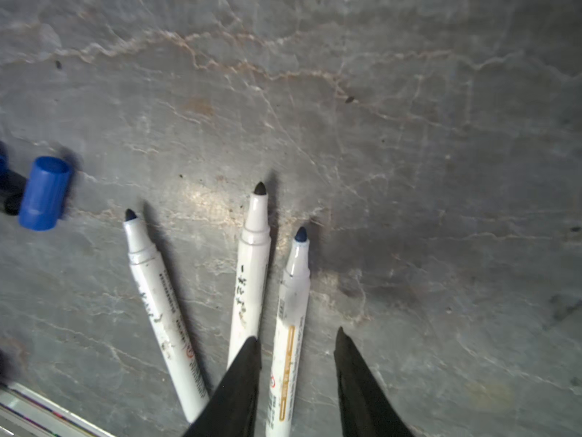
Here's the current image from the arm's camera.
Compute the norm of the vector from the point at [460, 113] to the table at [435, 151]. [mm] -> 13 mm
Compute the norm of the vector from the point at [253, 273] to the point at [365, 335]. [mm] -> 62 mm
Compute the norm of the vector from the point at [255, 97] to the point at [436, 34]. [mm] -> 64 mm
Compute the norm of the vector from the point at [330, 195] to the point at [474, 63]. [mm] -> 62 mm
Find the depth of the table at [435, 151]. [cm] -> 8.7 cm
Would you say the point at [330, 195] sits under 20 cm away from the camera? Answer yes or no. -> yes
